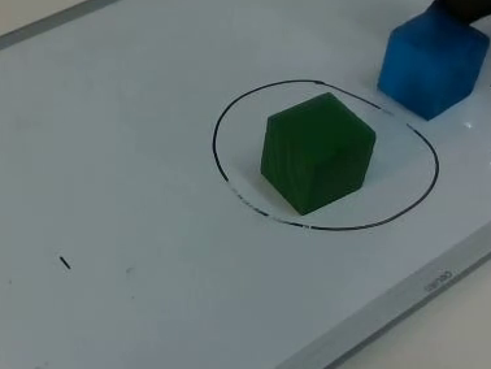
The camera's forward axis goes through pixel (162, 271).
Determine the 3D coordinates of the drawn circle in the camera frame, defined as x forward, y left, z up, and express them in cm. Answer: (54.3, -16.4, 6.7)
